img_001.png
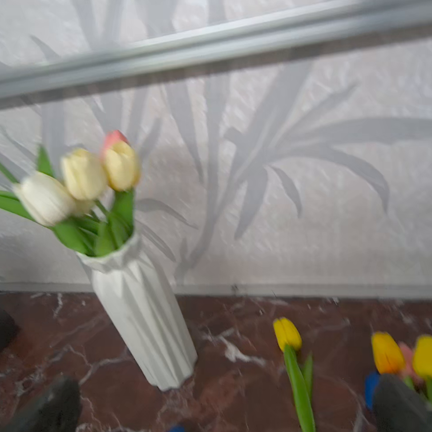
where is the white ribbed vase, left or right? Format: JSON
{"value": "left"}

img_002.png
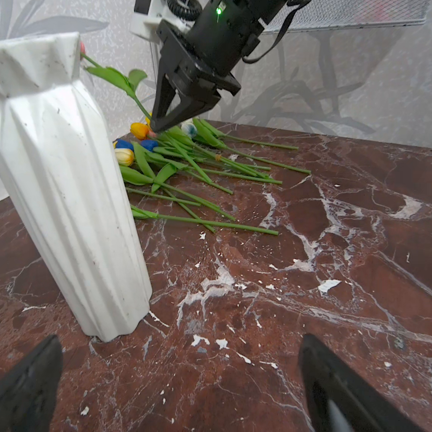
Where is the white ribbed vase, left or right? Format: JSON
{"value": "left"}

